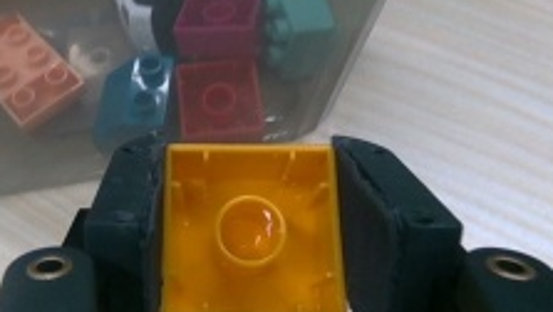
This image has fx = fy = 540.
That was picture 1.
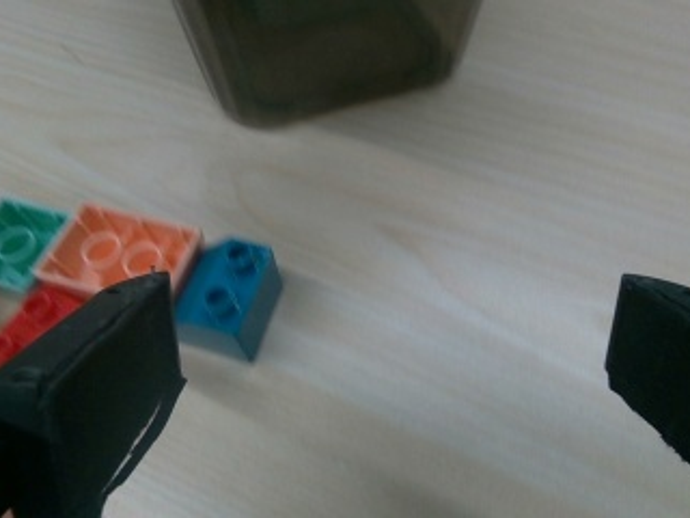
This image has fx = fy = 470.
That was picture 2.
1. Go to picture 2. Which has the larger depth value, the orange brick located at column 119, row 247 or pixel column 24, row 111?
Probably pixel column 24, row 111.
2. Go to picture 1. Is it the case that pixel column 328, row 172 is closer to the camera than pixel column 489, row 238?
yes
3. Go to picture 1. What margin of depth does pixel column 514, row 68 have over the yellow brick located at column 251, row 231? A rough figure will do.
It's 6 inches deeper.
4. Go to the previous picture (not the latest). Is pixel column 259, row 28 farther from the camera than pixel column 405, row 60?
no
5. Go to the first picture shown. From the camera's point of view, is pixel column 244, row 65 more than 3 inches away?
yes
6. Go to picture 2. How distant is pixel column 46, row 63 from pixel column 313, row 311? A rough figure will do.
About 8 inches.
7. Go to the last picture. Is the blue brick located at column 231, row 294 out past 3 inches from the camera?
yes
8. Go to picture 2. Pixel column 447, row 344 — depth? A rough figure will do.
About 7 inches from the camera.
